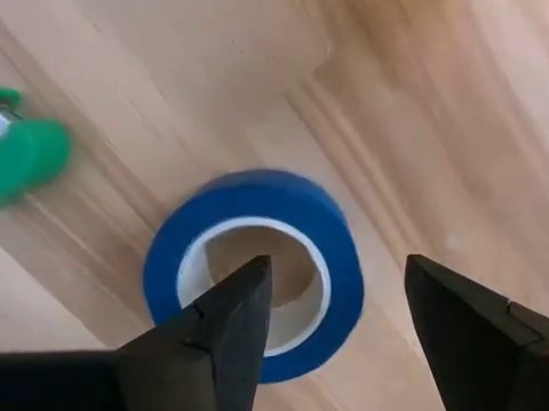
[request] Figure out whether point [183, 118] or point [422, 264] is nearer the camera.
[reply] point [422, 264]
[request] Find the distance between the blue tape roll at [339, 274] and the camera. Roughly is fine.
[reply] 10 centimetres
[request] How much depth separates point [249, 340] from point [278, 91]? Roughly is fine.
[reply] 3 centimetres
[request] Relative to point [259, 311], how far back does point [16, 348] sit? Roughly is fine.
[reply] 6 centimetres
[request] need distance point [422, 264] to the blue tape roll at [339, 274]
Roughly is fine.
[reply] 2 centimetres
